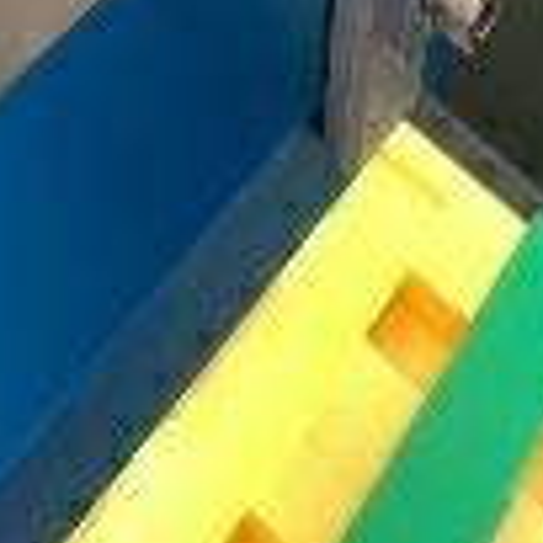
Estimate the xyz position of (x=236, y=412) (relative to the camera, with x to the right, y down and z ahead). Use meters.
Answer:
(-0.014, 0.041, 0.331)

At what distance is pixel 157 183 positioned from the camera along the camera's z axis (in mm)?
137

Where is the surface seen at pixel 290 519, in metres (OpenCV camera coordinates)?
(0.006, 0.067, 0.305)

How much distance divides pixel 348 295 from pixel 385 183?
48 millimetres

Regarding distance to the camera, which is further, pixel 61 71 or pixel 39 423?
pixel 61 71

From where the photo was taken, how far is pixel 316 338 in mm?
347

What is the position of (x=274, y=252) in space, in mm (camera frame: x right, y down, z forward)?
(0, -3, 156)

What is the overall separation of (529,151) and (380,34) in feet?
1.053

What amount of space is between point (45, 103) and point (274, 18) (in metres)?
0.043

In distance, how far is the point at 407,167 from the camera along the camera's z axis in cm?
37.3

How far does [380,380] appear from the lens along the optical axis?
329 millimetres

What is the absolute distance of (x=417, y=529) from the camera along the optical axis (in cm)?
28.0

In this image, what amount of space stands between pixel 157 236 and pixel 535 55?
0.997 feet

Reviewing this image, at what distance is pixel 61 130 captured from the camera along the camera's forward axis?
0.140m

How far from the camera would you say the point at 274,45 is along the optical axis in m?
0.149

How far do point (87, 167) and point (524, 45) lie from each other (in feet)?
0.992

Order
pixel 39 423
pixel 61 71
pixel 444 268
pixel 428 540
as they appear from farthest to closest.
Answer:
pixel 444 268, pixel 428 540, pixel 61 71, pixel 39 423

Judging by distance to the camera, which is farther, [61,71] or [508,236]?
[508,236]

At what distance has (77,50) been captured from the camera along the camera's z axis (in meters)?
0.147

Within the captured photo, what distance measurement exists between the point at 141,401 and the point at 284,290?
217 mm

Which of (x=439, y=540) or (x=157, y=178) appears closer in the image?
(x=157, y=178)

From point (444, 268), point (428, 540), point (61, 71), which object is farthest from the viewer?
point (444, 268)

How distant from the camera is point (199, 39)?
149 mm
